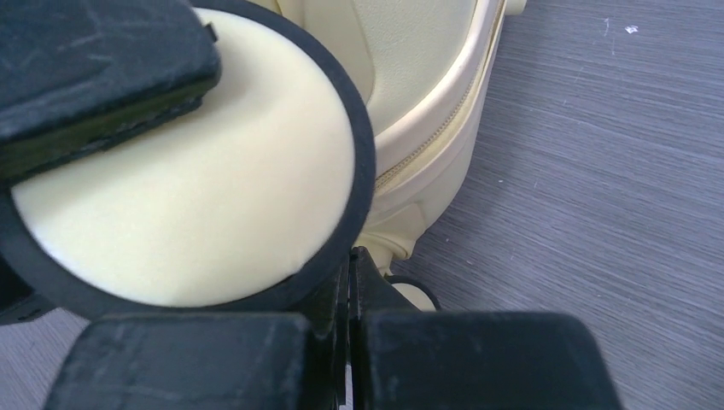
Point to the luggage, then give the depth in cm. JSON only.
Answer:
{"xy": [401, 43], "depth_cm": 11.1}

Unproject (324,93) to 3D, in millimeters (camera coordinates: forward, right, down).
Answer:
(78, -7, -25)

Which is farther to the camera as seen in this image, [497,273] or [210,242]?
[497,273]

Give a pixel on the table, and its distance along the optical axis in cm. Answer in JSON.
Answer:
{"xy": [615, 171], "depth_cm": 24.4}

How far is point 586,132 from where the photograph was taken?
0.260 metres

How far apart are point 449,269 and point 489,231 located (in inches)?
1.49

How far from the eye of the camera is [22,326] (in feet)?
1.101

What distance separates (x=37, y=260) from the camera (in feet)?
0.173

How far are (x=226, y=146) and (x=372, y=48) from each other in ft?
0.209

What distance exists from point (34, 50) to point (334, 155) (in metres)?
0.047

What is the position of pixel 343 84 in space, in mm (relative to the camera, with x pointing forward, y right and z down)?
(81, -3, -27)

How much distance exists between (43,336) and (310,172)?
0.387 meters

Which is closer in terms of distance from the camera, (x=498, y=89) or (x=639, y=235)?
(x=639, y=235)

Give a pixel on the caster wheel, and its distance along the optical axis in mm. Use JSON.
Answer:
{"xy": [196, 171], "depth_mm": 62}

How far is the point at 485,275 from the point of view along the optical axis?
24.1 cm

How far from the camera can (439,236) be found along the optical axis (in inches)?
10.21

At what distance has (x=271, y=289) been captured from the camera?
6.6 cm

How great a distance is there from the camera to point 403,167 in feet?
0.446

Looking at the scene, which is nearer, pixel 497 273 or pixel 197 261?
pixel 197 261

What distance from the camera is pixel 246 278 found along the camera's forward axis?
6.4 cm
